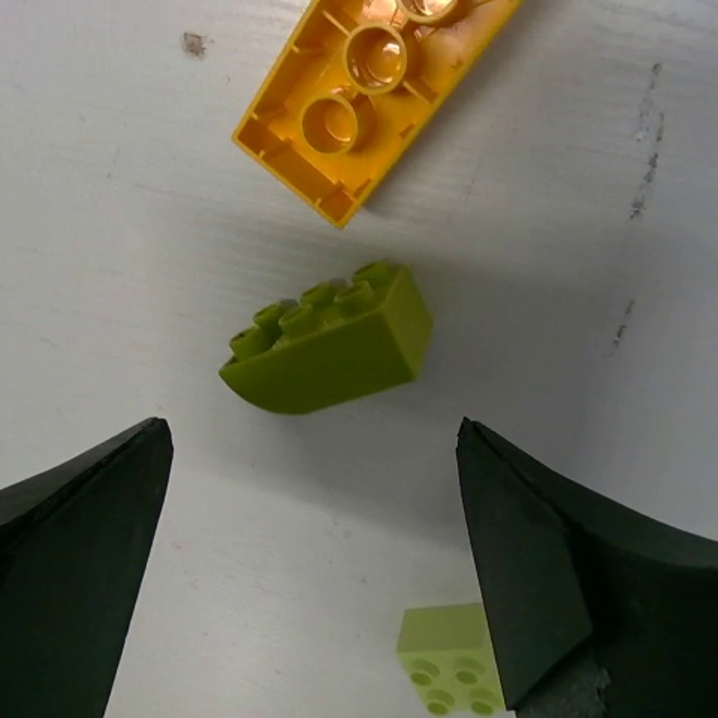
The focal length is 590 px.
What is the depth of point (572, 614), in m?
0.078
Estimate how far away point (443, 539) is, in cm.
19.6
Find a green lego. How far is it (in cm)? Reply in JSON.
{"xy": [332, 347], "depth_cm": 13.6}
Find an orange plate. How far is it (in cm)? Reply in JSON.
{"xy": [362, 74], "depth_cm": 11.9}
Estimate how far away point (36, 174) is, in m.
0.170
